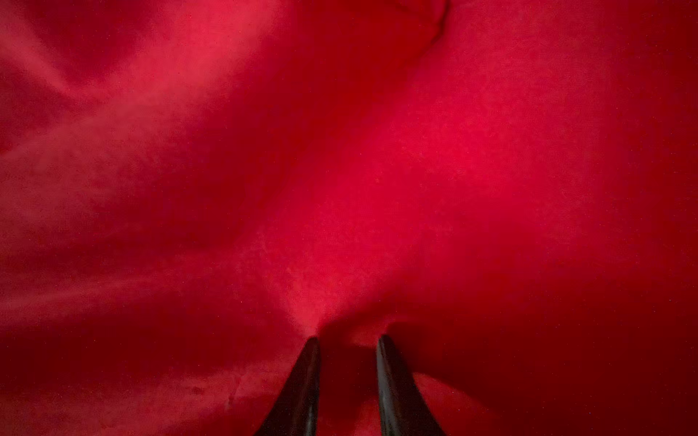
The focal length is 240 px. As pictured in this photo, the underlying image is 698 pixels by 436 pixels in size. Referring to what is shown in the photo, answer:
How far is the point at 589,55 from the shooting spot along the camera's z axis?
0.247ft

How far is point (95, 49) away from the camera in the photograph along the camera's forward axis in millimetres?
83

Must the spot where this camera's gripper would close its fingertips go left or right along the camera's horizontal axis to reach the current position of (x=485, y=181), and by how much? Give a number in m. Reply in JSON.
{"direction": "right", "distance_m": 0.051}

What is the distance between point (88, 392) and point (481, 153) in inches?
6.88

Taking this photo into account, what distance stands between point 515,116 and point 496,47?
0.022m

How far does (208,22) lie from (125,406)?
14.1 centimetres

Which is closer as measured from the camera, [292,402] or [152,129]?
[292,402]

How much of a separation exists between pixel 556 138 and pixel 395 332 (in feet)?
0.273

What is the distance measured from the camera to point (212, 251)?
0.102 meters

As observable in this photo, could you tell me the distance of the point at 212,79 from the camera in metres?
0.085

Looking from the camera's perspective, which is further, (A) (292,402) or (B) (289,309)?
(B) (289,309)

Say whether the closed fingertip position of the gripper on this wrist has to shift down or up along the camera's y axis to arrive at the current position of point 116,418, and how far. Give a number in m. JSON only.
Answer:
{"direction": "down", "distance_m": 0.027}

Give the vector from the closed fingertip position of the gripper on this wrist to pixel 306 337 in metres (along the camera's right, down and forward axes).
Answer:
(-0.014, -0.004, 0.004)

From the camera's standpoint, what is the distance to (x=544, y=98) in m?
0.081

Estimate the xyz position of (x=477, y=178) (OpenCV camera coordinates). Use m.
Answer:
(0.047, -0.012, 0.087)

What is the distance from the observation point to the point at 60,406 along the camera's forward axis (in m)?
0.096

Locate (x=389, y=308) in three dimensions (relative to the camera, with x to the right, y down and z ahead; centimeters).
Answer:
(1.7, 3.4, 9.3)

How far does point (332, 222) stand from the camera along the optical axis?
3.87 inches

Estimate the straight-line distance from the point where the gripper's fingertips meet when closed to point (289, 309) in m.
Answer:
0.026

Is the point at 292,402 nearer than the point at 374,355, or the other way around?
the point at 292,402

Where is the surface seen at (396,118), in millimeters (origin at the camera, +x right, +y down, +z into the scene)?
(19, -33, 92)

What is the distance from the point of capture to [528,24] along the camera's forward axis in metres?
0.078

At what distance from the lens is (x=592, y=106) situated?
0.252ft

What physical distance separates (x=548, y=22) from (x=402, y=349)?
112 millimetres

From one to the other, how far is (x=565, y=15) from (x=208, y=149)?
12.4cm
